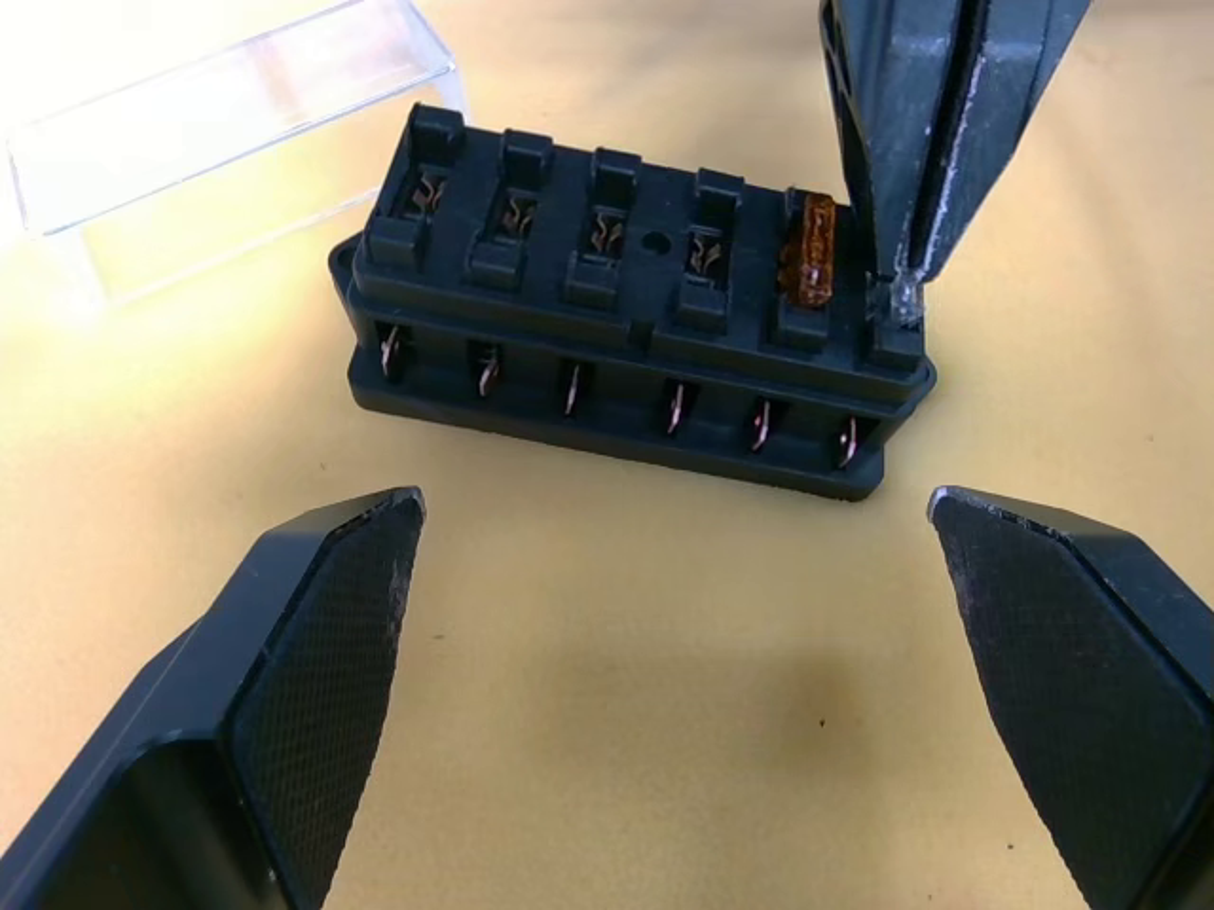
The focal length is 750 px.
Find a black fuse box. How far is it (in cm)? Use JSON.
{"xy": [604, 302], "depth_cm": 11.0}
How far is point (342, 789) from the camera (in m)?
0.073
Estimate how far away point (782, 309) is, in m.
0.110
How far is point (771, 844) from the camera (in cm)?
10.3
